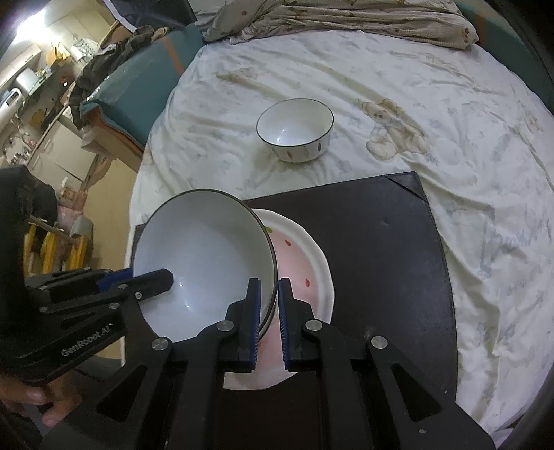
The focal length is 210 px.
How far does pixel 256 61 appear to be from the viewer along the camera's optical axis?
19.58 inches

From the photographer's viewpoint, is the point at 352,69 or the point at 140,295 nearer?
the point at 140,295

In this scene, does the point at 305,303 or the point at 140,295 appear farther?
the point at 140,295

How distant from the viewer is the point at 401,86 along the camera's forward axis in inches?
11.39

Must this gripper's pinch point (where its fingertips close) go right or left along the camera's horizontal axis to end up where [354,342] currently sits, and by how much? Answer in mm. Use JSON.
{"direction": "right", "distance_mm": 32}

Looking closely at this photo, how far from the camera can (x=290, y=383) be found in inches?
7.64

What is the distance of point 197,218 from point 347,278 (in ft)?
0.557

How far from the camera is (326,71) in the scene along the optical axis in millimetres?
369

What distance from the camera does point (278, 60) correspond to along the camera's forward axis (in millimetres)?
464

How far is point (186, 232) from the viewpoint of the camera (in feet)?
0.538

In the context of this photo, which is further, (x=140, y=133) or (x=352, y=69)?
(x=140, y=133)

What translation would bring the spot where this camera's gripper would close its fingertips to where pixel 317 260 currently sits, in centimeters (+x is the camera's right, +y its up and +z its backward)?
(4.7, 0.7, -7.2)

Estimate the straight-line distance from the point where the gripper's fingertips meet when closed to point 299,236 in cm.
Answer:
9.8

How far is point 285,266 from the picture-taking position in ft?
0.766

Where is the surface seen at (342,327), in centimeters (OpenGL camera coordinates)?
(8.0, -10.6, -20.4)

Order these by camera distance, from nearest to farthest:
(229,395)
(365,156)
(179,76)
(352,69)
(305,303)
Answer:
(305,303)
(229,395)
(365,156)
(352,69)
(179,76)

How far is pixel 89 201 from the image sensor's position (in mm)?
1526

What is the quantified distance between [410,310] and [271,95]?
44.9 cm

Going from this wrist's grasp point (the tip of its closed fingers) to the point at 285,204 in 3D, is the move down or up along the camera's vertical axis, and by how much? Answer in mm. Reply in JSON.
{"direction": "up", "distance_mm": 72}

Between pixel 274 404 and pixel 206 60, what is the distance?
3.435 feet

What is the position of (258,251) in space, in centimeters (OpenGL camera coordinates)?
(-0.7, -1.4, -14.6)

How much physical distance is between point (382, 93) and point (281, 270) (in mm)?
359

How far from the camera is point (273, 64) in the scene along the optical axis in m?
0.453

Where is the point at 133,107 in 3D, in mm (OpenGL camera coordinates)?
(-344, 312, -395)

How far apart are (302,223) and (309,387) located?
0.201 meters

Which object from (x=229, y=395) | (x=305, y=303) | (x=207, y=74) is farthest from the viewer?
(x=207, y=74)

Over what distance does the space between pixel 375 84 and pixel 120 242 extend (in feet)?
4.692
